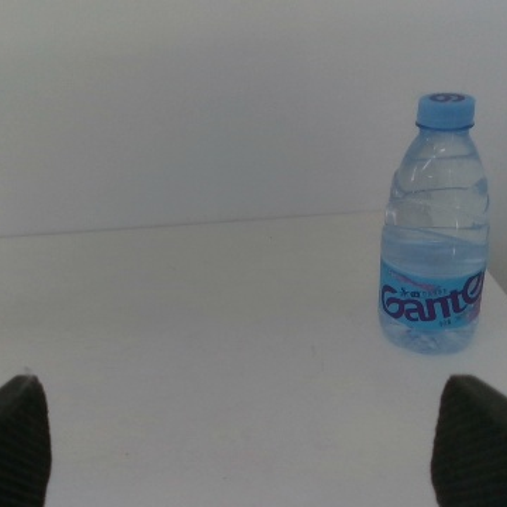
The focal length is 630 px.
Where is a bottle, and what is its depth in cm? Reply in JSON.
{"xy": [435, 233], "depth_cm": 37.8}
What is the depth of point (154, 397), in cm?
39.3
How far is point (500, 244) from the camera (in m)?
0.636
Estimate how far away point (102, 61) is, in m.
0.551
